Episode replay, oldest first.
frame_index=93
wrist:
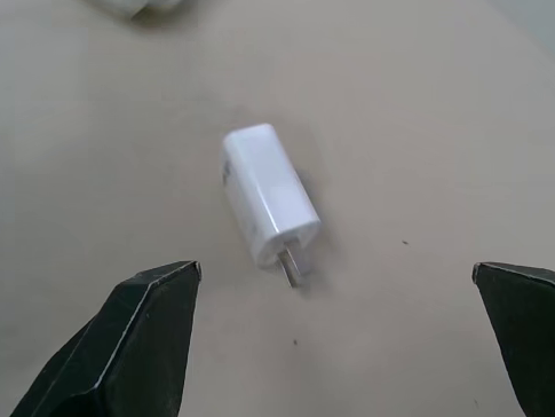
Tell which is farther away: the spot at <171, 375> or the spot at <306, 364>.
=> the spot at <306, 364>
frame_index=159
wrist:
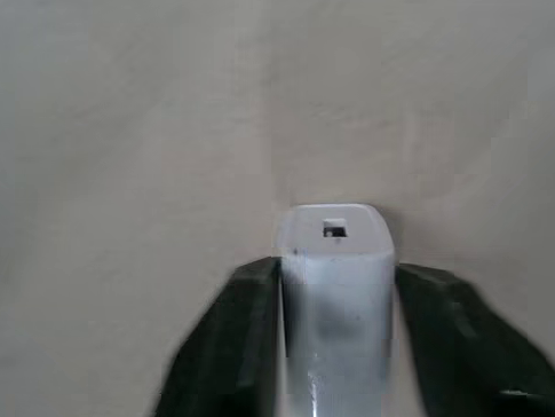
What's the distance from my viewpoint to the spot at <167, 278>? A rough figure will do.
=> ~0.13 metres
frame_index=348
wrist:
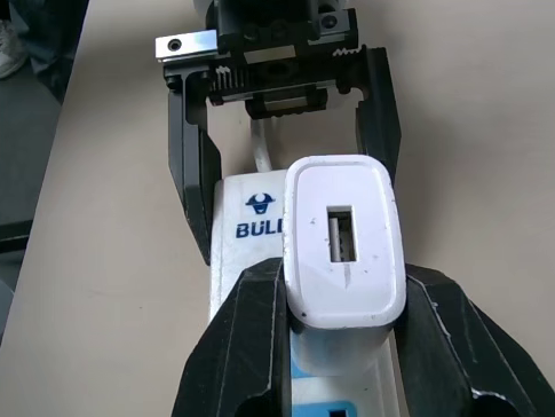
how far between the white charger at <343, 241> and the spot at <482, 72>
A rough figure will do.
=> ~0.18 metres
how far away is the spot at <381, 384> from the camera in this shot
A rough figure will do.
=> ~0.13 metres
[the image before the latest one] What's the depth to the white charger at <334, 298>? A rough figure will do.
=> ~0.09 metres
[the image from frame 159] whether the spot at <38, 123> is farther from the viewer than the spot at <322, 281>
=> yes
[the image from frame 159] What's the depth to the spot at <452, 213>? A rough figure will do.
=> ~0.12 metres
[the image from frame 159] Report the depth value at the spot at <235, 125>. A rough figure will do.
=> ~0.12 metres
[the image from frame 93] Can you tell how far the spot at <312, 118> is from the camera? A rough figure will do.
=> ~0.24 metres
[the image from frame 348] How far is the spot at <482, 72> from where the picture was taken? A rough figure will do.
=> ~0.22 metres
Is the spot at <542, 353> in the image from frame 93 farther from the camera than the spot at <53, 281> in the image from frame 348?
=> no
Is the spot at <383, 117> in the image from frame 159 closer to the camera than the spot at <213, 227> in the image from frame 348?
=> yes
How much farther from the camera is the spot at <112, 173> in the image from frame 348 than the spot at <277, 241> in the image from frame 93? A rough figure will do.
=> 0.05 metres
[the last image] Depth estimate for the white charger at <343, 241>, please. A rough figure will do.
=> ~0.09 metres
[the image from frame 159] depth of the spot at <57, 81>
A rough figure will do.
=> ~0.11 metres
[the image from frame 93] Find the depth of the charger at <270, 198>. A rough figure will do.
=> ~0.18 metres
